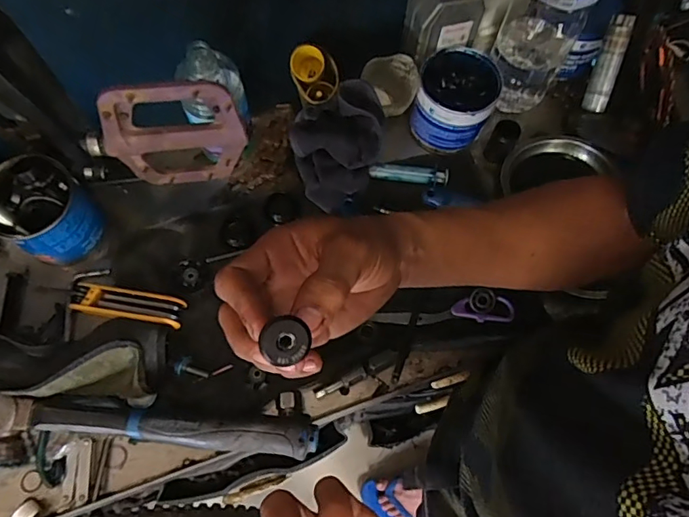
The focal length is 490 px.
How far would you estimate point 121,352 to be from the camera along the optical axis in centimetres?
53.5

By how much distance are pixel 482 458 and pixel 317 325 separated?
22.8 centimetres

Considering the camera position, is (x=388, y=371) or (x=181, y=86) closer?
(x=181, y=86)

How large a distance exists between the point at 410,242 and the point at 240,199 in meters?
0.359

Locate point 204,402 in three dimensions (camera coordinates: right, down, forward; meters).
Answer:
(-0.146, 0.150, 0.516)

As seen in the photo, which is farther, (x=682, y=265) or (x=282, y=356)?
(x=682, y=265)

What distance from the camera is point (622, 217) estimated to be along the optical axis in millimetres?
385

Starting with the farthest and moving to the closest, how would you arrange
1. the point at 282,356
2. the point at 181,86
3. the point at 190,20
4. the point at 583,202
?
the point at 190,20 → the point at 583,202 → the point at 181,86 → the point at 282,356

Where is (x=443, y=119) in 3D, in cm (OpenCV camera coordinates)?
(12.2, -17.1, 60.8)

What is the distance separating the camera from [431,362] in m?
0.559

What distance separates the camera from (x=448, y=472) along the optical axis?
0.481 metres

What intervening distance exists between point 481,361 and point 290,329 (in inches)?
14.42

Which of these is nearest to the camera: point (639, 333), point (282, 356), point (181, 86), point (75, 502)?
point (282, 356)

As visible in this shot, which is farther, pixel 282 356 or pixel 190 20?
pixel 190 20

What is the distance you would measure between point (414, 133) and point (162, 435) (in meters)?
0.477

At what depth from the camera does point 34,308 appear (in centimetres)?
58.5

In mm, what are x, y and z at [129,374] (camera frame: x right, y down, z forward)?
(-236, 128, 542)

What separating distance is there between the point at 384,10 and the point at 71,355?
1.816 ft

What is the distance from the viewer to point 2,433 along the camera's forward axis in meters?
0.503

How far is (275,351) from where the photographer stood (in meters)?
0.251

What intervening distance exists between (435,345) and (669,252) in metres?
0.295

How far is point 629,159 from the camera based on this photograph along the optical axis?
0.632 m

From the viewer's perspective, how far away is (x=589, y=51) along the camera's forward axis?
659 millimetres
